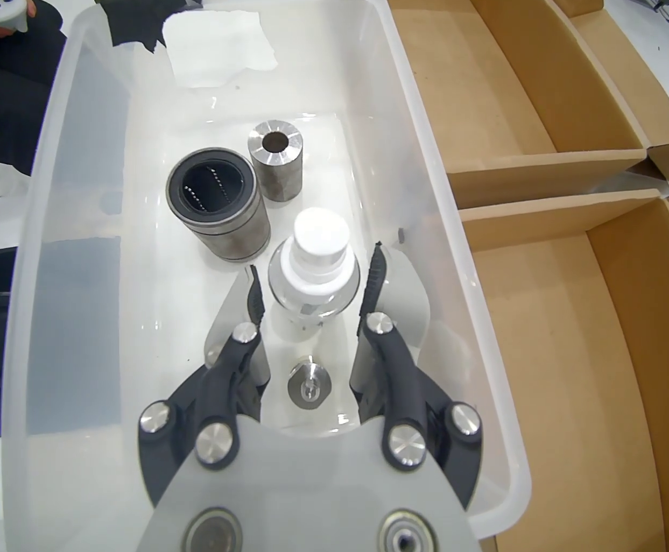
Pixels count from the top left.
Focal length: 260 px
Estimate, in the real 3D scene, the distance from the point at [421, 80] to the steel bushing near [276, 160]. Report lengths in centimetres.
20.5 centimetres
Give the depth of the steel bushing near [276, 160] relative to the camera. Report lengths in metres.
0.167 metres
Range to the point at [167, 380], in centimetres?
17.4 centimetres
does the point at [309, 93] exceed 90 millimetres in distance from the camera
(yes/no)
yes
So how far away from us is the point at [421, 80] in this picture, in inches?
10.1 inches
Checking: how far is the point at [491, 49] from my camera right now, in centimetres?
28.1 centimetres
